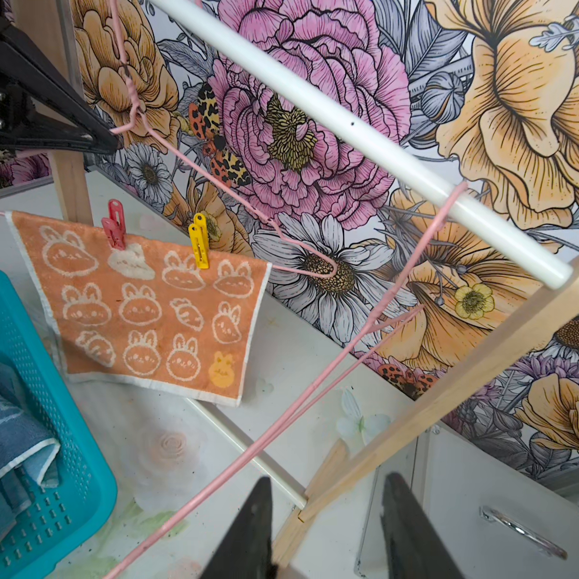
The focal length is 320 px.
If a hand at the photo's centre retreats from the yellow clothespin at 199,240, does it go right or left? right
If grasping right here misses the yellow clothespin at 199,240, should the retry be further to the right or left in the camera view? left
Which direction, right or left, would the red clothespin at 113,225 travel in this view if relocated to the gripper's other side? right
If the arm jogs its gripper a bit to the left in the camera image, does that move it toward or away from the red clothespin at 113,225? toward
